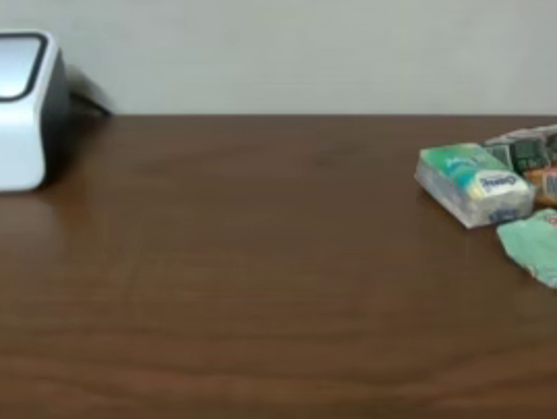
1. Compute the depth of the spot at (317,59) in camera coordinates.
A) 29.2 cm B) 59.3 cm
B)
2. Where along the depth axis is the spot at (529,171), counting from the camera?
A) 82.6 cm B) 46.3 cm
B)
3. Need the closer of the spot at (334,347) and the spot at (473,117) to the camera.
A) the spot at (473,117) B) the spot at (334,347)
B)
